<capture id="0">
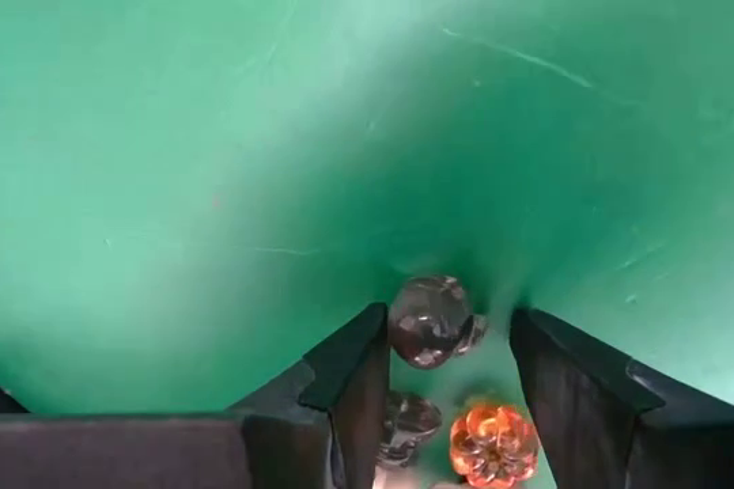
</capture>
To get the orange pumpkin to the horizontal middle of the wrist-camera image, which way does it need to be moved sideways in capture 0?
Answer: Left
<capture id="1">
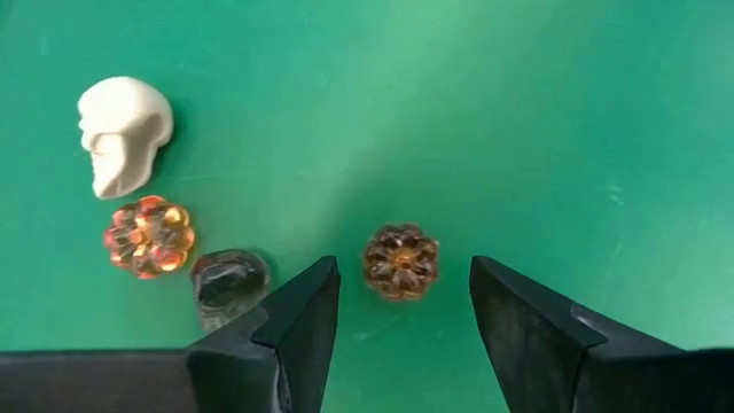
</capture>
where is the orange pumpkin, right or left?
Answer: Left
